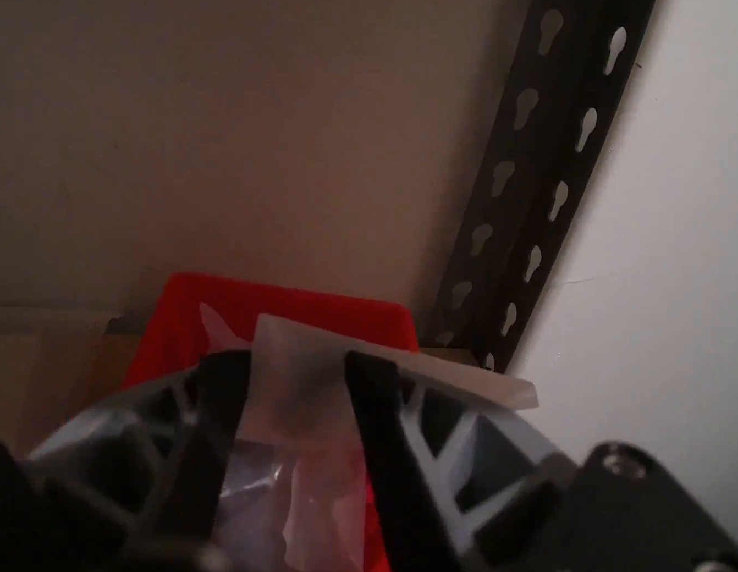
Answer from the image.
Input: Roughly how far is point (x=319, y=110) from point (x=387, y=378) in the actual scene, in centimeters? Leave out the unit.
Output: 17.9
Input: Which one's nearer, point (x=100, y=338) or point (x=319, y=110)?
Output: point (x=100, y=338)
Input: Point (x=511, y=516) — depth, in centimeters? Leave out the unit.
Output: 7.9
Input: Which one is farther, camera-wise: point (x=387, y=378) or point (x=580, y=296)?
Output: point (x=580, y=296)
